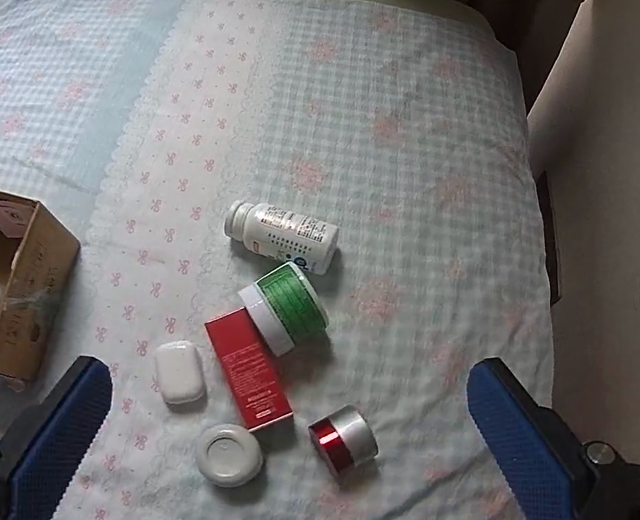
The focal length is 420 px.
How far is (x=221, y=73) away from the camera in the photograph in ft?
1.679

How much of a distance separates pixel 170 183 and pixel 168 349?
18.7 centimetres

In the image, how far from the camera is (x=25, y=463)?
0.210 feet

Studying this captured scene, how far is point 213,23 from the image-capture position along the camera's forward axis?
0.548 metres

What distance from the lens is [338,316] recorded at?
1.330 ft

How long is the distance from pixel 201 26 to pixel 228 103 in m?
0.174

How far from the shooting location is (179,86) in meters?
0.500

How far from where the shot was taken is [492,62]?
568 millimetres

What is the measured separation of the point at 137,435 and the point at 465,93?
574 millimetres

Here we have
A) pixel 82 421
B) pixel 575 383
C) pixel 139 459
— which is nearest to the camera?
pixel 82 421

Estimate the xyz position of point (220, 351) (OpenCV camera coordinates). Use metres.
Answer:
(-0.085, 0.080, 0.353)

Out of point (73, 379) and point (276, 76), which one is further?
point (276, 76)

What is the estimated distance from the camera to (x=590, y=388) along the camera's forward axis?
0.473 meters

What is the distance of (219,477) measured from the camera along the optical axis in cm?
30.6

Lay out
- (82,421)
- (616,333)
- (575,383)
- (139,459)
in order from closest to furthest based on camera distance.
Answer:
1. (82,421)
2. (139,459)
3. (616,333)
4. (575,383)

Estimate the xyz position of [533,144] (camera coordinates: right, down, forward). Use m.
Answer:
(0.439, -0.230, 0.761)

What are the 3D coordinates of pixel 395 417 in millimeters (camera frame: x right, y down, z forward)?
(72, 147, 371)

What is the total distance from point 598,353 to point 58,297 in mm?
674

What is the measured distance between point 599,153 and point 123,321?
0.691 m

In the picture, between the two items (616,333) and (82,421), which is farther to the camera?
(616,333)

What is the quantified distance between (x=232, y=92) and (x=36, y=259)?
0.314 meters

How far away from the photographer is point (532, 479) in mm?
79

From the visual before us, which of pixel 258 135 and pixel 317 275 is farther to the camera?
pixel 258 135
